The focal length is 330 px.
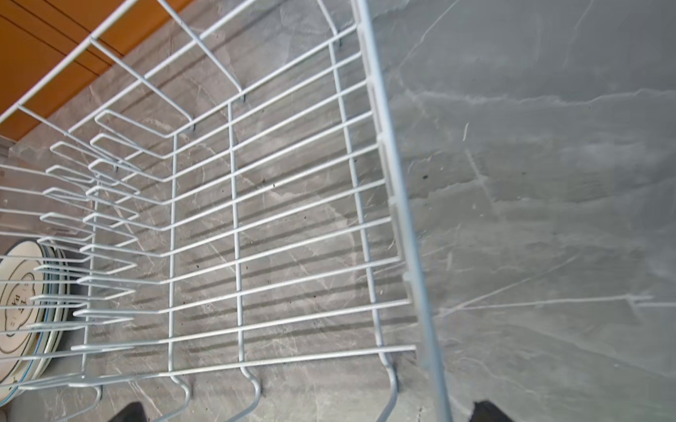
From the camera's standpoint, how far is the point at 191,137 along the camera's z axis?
36.9 cm

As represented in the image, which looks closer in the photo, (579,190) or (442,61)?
(579,190)

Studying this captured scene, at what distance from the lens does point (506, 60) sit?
23.8 cm

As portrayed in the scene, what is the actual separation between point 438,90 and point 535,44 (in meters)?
0.06

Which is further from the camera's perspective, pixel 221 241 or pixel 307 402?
pixel 221 241

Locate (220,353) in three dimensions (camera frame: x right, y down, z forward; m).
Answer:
(-0.107, 0.120, 0.278)

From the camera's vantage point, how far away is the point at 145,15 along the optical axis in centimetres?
48.4

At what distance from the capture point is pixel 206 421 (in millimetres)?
266

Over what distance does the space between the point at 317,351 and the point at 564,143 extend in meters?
0.20

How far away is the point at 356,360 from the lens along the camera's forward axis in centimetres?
22.6

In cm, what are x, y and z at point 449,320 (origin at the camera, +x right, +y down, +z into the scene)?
(6.9, 6.5, 20.9)

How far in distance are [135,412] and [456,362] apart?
17.8 cm

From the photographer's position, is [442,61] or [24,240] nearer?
[442,61]

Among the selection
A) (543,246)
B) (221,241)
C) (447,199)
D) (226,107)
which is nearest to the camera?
(543,246)

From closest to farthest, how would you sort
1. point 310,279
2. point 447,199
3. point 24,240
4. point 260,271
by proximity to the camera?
point 447,199 < point 310,279 < point 260,271 < point 24,240

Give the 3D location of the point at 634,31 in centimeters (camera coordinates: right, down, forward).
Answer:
(16.8, -9.5, 21.1)

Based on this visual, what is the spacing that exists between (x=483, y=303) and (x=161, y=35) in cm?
50.8

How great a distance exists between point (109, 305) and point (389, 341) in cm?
34.1

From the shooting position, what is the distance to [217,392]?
268 millimetres

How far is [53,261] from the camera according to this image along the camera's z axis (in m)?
0.38

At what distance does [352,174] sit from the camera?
250 millimetres

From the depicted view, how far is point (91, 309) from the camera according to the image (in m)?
0.37

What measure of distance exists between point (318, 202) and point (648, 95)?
0.21 m
